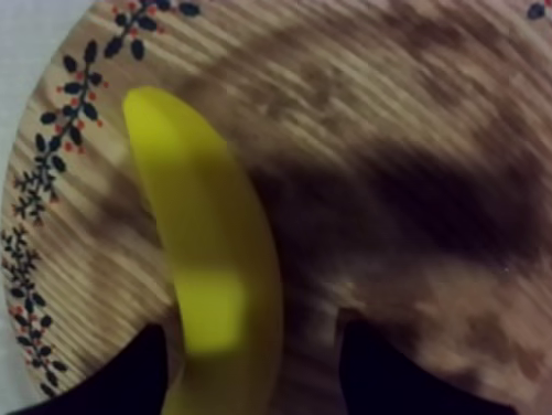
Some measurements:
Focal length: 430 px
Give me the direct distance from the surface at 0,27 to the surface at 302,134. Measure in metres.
0.169
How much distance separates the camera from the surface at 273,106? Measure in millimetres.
150
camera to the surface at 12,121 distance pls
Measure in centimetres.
18.6
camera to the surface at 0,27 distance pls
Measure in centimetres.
17.5
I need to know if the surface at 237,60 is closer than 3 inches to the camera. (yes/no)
no
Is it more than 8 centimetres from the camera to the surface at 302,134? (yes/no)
yes
